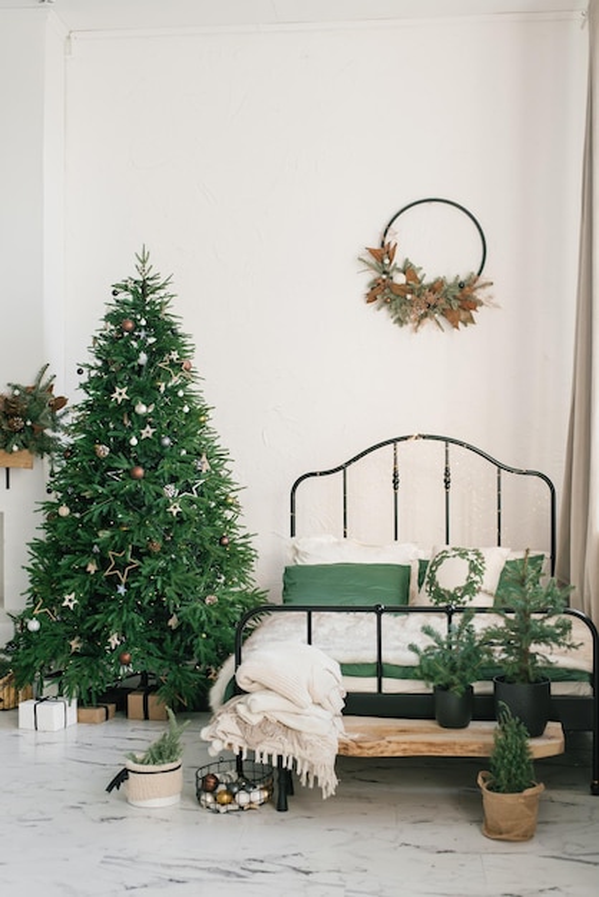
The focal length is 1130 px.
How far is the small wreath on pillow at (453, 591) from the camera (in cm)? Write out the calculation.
Edge pixels: (424, 577), (484, 577)
True size ≈ 23.9 cm
Apparent size = 484 - 424 = 60 px
Depth = focal length * true size / apparent size = 1130 * 23.9 / 60 = 450.1 cm
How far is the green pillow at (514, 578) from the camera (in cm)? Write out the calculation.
Edge pixels: (494, 594), (544, 554)
True size ≈ 27.3 cm
Apparent size = sqrt((544 - 494)^2 + (594 - 554)^2) = 64 px
Depth = focal length * true size / apparent size = 1130 * 27.3 / 64 = 482.0 cm
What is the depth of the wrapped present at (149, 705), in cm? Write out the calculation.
Edge pixels: (126, 706), (166, 706)
True size ≈ 17.2 cm
Apparent size = 166 - 126 = 40 px
Depth = focal length * true size / apparent size = 1130 * 17.2 / 40 = 485.9 cm
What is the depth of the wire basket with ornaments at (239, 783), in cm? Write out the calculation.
Edge pixels: (195, 786), (273, 786)
True size ≈ 25.4 cm
Apparent size = 273 - 195 = 78 px
Depth = focal length * true size / apparent size = 1130 * 25.4 / 78 = 368.0 cm
